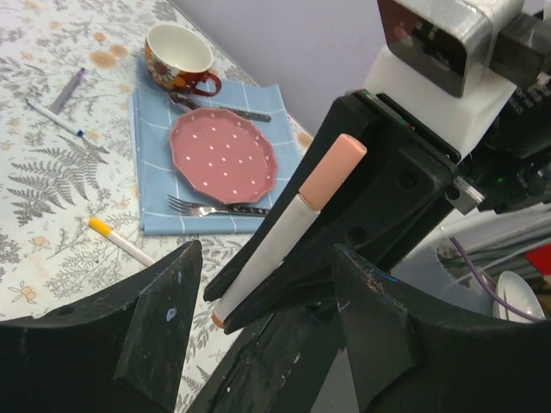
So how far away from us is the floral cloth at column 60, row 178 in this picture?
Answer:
Around 45.1 cm.
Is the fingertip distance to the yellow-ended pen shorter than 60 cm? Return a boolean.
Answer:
True
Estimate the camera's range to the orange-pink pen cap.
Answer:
Around 13.6 cm.
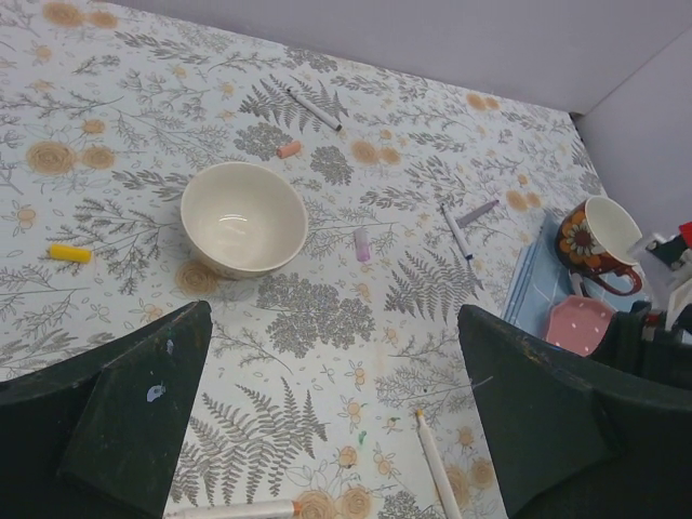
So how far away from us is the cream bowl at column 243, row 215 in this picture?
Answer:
Around 43.3 cm.
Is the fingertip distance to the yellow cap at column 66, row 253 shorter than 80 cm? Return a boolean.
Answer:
True
